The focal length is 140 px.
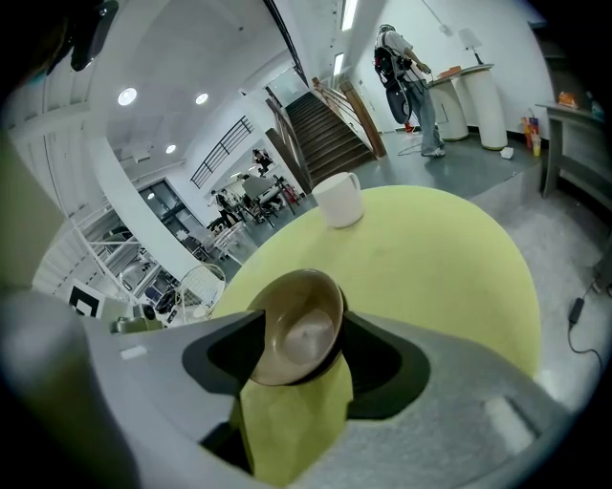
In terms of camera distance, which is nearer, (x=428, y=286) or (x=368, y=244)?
(x=428, y=286)

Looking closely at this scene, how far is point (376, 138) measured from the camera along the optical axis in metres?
1.761

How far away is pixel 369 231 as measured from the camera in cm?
24.3

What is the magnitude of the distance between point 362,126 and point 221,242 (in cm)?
250.7

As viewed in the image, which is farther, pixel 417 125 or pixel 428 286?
pixel 417 125

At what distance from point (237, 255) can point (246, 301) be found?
0.123 m

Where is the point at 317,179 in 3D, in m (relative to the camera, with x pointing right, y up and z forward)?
(0.272, 1.145, 2.525)

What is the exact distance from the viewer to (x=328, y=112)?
2.959 metres

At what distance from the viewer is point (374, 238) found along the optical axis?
0.225 meters

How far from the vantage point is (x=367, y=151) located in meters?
2.061

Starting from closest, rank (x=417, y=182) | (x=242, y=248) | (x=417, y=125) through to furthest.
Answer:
(x=242, y=248), (x=417, y=182), (x=417, y=125)

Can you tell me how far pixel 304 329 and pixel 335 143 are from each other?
3.222 m

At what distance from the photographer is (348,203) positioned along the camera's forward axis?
26.1 centimetres

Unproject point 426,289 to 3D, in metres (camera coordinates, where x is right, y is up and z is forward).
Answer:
(0.132, -0.052, 0.124)

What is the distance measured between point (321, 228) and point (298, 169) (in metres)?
2.291

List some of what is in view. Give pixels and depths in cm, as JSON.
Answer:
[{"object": "bowl", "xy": [297, 326], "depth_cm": 12.7}, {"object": "white cup", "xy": [340, 200], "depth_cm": 25.6}]

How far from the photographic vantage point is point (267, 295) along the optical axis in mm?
135

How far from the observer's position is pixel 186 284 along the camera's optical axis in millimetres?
1254
